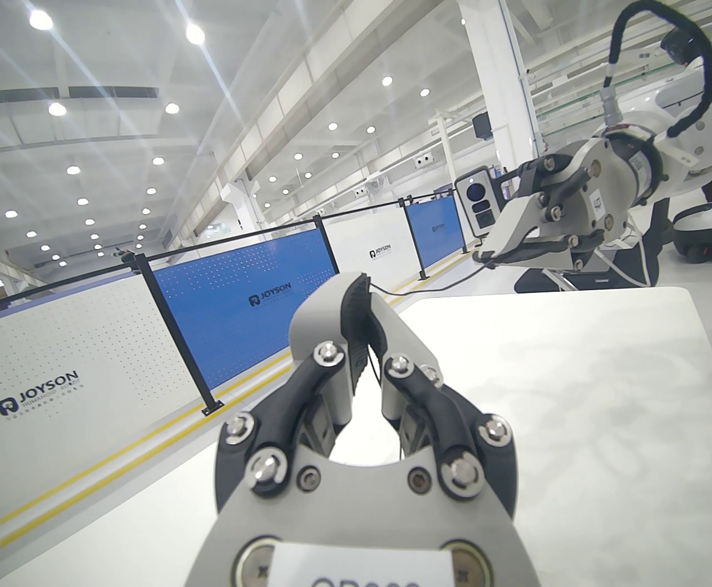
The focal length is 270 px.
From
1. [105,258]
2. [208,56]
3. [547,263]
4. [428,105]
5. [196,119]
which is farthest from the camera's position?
[105,258]

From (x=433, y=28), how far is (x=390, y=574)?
6319 millimetres

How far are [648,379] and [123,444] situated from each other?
2.437 metres

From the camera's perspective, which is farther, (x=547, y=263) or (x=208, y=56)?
(x=208, y=56)

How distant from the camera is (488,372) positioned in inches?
15.80

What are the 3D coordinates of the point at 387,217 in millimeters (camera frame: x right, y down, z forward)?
(313, -961, 3309)

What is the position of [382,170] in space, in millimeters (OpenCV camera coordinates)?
(470, -2826, 6056)

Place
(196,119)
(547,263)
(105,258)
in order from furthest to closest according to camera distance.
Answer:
(105,258) → (196,119) → (547,263)

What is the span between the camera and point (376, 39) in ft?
13.736

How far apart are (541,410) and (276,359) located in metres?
2.273

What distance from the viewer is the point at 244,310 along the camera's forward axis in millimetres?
2071

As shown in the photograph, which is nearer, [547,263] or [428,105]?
[547,263]

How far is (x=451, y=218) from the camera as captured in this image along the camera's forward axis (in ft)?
13.665

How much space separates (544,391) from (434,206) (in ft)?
12.985

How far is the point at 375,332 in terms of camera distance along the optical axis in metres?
0.114

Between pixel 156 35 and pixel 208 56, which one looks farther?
pixel 208 56

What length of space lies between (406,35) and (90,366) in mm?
6181

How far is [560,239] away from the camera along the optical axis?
193mm

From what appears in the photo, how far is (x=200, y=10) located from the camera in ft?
10.423

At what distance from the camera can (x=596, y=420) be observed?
0.262 meters

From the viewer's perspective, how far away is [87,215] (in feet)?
16.656

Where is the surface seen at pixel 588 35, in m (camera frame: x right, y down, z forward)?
(3.815, -4.374, 3.856)

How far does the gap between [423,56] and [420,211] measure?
3221 mm
